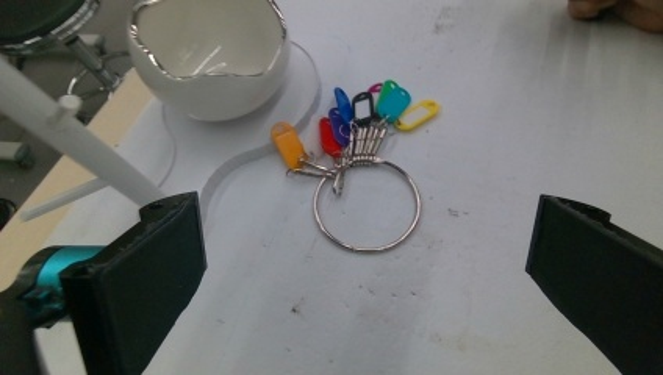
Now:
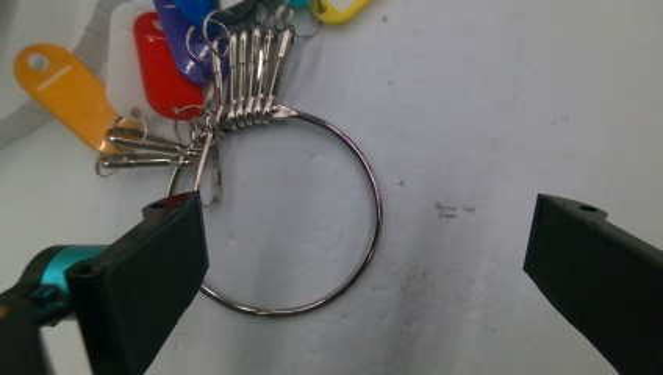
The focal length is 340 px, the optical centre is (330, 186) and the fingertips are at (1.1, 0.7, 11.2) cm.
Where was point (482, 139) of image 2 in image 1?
[472, 183]
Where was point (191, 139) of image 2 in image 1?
[333, 167]
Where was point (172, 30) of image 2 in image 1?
[334, 125]
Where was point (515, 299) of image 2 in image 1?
[490, 259]
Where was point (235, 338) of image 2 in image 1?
[337, 262]
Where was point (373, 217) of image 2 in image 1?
[415, 210]
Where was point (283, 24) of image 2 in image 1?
[383, 126]
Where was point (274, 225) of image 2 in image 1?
[366, 209]
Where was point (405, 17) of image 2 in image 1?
[437, 131]
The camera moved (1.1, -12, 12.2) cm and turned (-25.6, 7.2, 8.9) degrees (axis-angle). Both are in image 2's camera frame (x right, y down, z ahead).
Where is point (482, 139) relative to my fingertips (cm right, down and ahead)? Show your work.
Match in image 1: (472, 183)
Lens distortion: small
With the camera's turn undone = (472, 183) rotated by (25.6, -7.2, -8.9) degrees = (423, 2)
Shift in y = 2 - 139 = -137 px
Pixels from centre = 2 - 186 = -184 px
Depth = (focal length * move down - pixels from centre * move ahead) / shift = (340 * (-12) - (-184) * 12.2) / (-137) = (-4080 - (-2244.8)) / (-137) = -1835.2 / (-137) = 13.4 cm
Right of the camera = (x - centre x) * depth / focal length = (482 - 330) * 13.4 / 340 = 6.0 cm
Down from the camera = (y - centre y) * depth / focal length = (139 - 186) * 13.4 / 340 = -1.9 cm
Offset = (right, down, depth) - fingertips = (6.0, -1.9, 13.4) - (1.1, 0.7, 11.2) = (4.9, -2.6, 2.2) cm
Between the fingers? no
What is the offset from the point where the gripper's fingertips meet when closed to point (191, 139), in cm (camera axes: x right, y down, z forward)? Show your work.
Match in image 1: (333, 167)
Lens distortion: small
With the camera's turn undone = (333, 167) rotated by (25.6, -7.2, -8.9) degrees = (270, 2)
Shift in y = 2 - 139 = -137 px
Pixels from centre = 2 - 186 = -184 px
Depth = (focal length * move down - pixels from centre * move ahead) / shift = (340 * (-12) - (-184) * 12.2) / (-137) = (-4080 - (-2244.8)) / (-137) = -1835.2 / (-137) = 13.4 cm
Right of the camera = (x - centre x) * depth / focal length = (191 - 330) * 13.4 / 340 = -5.5 cm
Down from the camera = (y - centre y) * depth / focal length = (139 - 186) * 13.4 / 340 = -1.9 cm
Offset = (right, down, depth) - fingertips = (-5.5, -1.9, 13.4) - (1.1, 0.7, 11.2) = (-6.6, -2.6, 2.2) cm
Between the fingers? no
